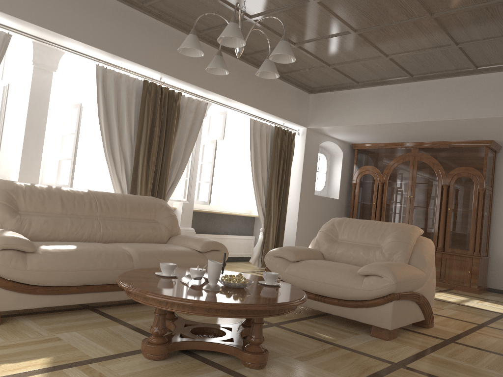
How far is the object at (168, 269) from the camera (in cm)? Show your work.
Opposite edges: (159, 267), (177, 267)
Actual span ≈ 10.9 cm
Span in pixels = 177 - 159 = 18 px
Focal length ≈ 440 px
Distance from the camera = focal length * actual span / span in pixels = 440 * 10.9 / 18 = 266.4 cm
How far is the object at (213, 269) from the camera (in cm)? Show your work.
Opposite edges: (224, 253), (218, 290)
Actual span ≈ 21.8 cm
Span in pixels = sqrt((224 - 218)^2 + (290 - 253)^2) = 37 px
Distance from the camera = focal length * actual span / span in pixels = 440 * 21.8 / 37 = 259.2 cm
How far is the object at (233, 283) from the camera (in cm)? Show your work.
Opposite edges: (220, 280), (252, 283)
Actual span ≈ 19.6 cm
Span in pixels = sqrt((252 - 220)^2 + (283 - 280)^2) = 32 px
Distance from the camera = focal length * actual span / span in pixels = 440 * 19.6 / 32 = 269.5 cm
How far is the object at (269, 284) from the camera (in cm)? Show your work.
Opposite edges: (258, 282), (280, 285)
Actual span ≈ 14.9 cm
Span in pixels = sqrt((280 - 258)^2 + (285 - 282)^2) = 22 px
Distance from the camera = focal length * actual span / span in pixels = 440 * 14.9 / 22 = 298.0 cm
